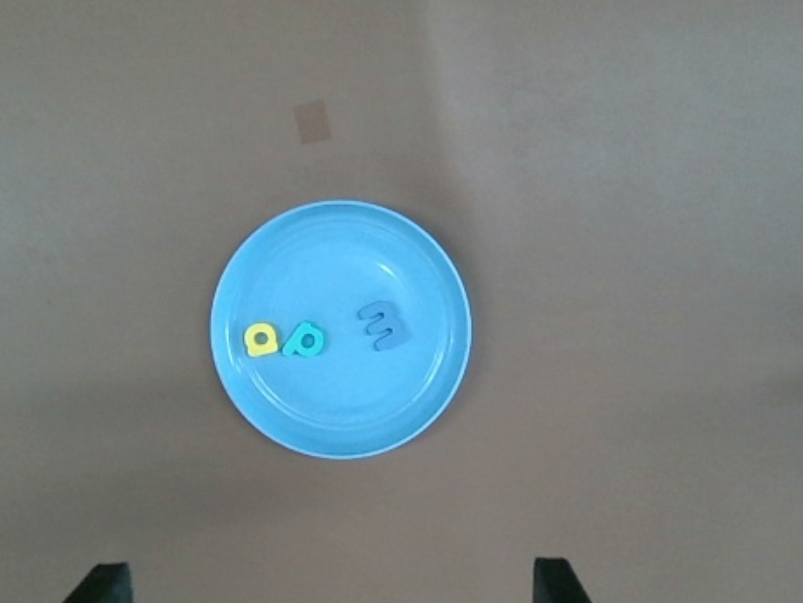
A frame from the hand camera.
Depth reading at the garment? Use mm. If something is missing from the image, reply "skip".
skip
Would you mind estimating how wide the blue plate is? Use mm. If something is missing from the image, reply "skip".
199
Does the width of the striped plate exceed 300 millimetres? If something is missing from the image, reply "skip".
skip
